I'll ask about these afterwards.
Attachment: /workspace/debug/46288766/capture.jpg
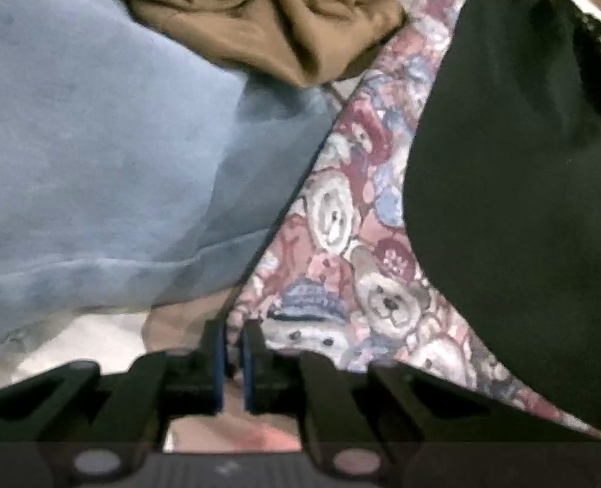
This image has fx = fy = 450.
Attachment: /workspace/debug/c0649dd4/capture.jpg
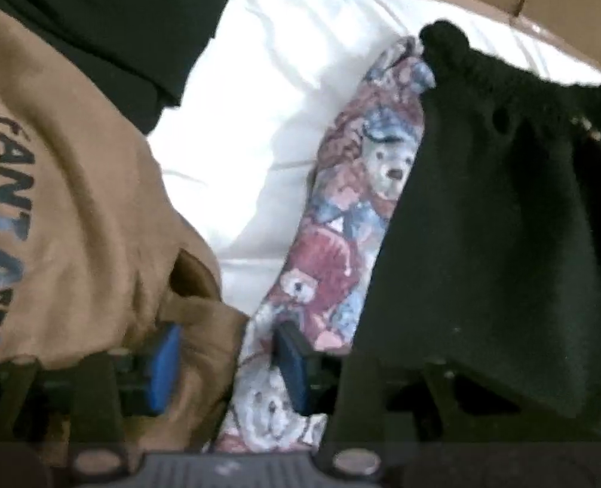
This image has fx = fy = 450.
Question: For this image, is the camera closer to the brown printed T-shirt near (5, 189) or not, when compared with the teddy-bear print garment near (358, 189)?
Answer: yes

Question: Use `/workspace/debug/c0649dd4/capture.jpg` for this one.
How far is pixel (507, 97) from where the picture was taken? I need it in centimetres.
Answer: 25.3

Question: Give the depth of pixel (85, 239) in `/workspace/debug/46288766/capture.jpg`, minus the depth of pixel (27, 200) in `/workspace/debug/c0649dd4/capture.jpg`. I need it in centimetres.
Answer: 4.5

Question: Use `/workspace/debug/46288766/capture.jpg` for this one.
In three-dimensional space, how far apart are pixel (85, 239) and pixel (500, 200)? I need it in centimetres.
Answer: 25.7

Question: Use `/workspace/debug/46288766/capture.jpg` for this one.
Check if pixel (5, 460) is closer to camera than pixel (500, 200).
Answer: yes

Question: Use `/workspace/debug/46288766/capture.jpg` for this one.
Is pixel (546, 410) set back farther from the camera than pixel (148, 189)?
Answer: yes

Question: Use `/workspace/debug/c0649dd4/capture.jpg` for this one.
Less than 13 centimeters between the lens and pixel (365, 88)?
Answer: no

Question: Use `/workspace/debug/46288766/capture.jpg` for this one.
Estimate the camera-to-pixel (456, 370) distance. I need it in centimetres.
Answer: 23.4

